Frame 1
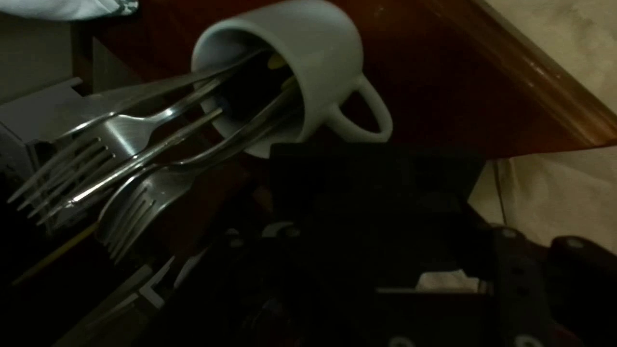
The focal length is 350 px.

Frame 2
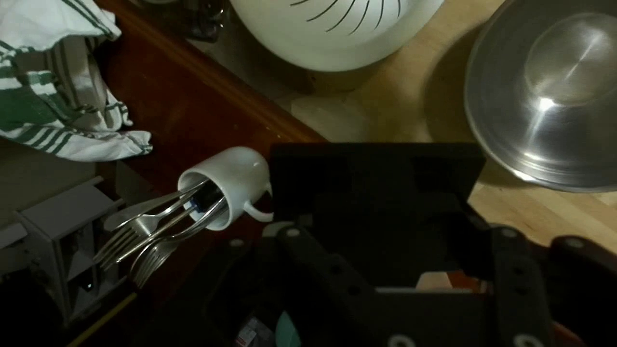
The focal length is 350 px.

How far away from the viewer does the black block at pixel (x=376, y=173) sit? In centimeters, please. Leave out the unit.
15.3

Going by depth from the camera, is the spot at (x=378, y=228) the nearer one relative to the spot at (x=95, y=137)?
Yes.

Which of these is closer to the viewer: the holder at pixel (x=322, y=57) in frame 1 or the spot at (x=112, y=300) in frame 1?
holder at pixel (x=322, y=57) in frame 1

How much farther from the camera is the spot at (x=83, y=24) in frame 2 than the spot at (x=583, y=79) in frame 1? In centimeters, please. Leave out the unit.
12.1

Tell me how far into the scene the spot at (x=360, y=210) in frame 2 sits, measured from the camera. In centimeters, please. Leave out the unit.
13.7

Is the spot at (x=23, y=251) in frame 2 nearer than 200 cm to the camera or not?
No.

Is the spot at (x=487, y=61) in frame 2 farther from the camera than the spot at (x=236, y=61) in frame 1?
Yes.

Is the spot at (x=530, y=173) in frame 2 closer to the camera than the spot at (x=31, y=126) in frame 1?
Yes.

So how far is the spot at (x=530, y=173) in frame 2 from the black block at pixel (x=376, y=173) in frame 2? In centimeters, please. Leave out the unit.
31.1

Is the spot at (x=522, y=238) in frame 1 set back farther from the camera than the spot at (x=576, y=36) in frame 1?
No.

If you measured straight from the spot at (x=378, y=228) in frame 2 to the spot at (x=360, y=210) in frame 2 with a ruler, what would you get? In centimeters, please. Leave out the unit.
1.1

